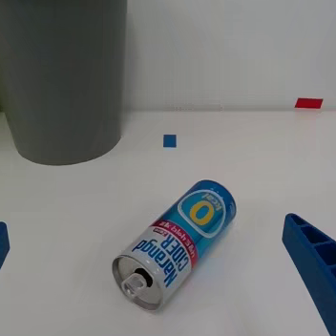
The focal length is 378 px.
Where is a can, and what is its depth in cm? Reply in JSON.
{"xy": [174, 245], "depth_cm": 30.8}
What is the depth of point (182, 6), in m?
0.579
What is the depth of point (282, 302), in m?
0.312
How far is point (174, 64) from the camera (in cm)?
62.4
